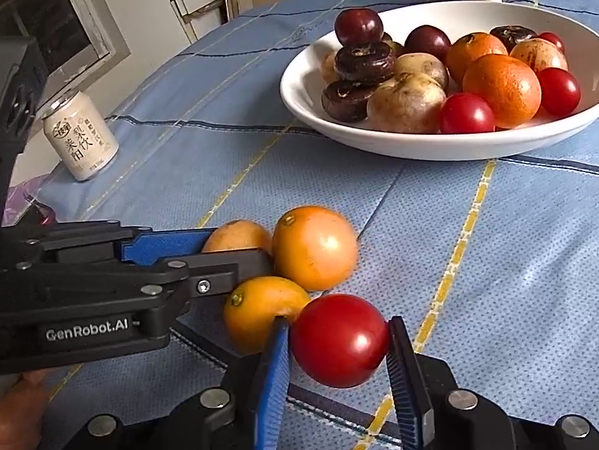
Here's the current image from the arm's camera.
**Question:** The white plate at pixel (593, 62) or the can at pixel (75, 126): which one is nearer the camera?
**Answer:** white plate

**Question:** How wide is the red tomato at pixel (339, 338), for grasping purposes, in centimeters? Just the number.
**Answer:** 3

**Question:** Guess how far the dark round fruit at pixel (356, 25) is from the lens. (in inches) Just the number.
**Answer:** 11

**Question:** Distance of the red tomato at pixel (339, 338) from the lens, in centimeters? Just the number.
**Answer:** 11

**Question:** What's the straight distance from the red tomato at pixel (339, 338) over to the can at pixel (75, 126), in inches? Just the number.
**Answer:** 14

